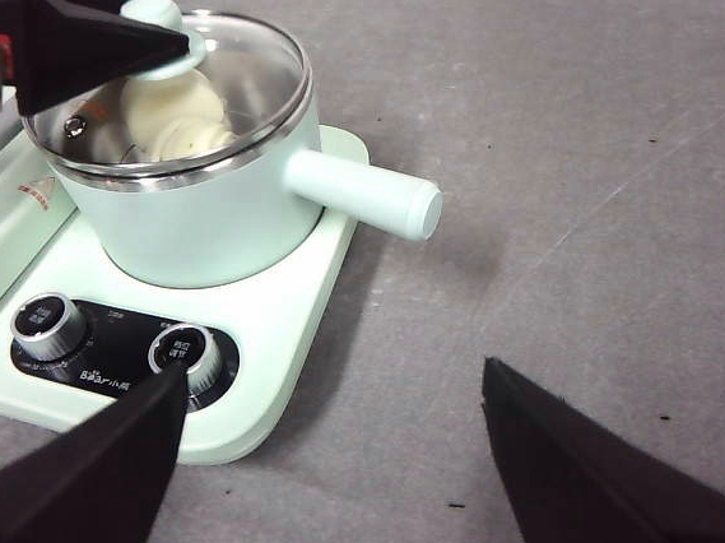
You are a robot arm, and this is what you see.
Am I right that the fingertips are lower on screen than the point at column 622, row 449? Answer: No.
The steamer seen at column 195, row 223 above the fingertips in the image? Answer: Yes.
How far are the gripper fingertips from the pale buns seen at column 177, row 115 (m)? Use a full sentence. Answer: The pale buns seen at column 177, row 115 lies roughly 0.262 m from the fingertips.
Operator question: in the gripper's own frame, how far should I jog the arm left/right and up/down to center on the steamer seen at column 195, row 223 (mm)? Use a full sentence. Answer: In the gripper's frame, pointing the fingers straight at the steamer seen at column 195, row 223 calls for a shift of 72 mm left and 28 mm down.
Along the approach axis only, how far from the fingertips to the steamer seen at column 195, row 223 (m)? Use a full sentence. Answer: Only counting the approach direction, the steamer seen at column 195, row 223 is forward of the fingertip plane by 0.180 m.
